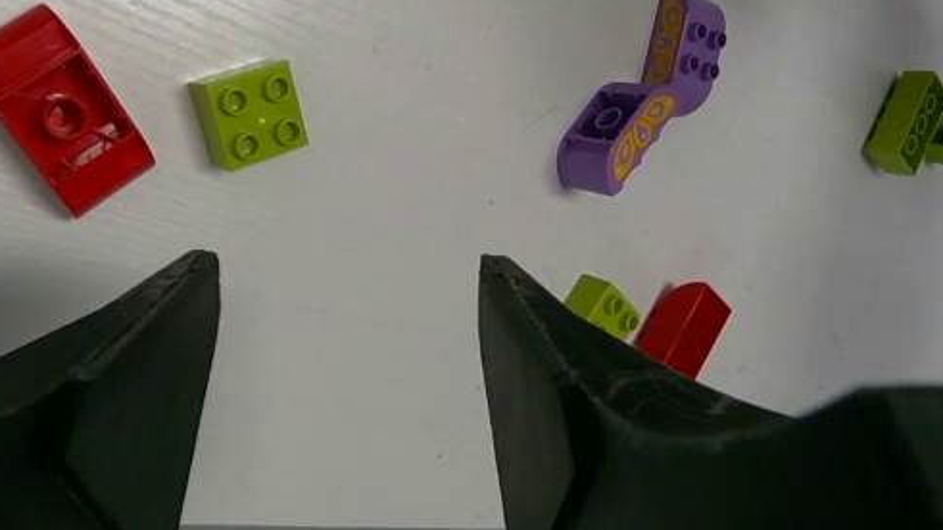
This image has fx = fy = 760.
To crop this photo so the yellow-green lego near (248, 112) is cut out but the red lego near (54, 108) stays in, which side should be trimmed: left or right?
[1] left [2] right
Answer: [2]
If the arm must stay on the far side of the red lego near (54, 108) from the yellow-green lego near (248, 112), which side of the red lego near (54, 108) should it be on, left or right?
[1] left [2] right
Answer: [1]
